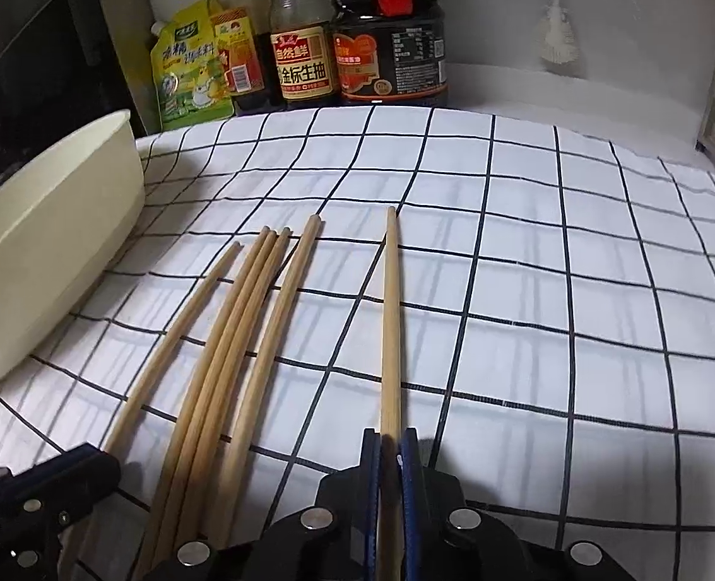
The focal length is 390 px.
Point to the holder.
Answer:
(24, 264)

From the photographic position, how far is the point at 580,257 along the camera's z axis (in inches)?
6.97

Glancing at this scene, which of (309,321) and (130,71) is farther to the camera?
(130,71)

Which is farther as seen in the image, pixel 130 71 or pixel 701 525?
pixel 130 71

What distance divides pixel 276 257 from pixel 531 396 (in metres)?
0.142

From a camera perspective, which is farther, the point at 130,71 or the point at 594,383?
the point at 130,71

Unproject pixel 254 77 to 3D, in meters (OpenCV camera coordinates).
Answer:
(-0.113, -0.233, 0.365)

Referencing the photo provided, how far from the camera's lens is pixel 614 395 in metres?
0.122

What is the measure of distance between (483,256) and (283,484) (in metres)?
0.139

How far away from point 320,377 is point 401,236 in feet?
0.299

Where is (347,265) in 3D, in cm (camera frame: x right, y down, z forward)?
(-0.5, -1.2, 19.4)

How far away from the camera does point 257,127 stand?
317mm

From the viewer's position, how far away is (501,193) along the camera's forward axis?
0.221m

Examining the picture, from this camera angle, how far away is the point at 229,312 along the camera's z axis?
178 mm

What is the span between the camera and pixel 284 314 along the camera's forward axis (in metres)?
0.174

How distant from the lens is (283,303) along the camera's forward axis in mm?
178

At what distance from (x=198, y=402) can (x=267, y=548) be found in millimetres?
96

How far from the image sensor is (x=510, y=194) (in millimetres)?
219
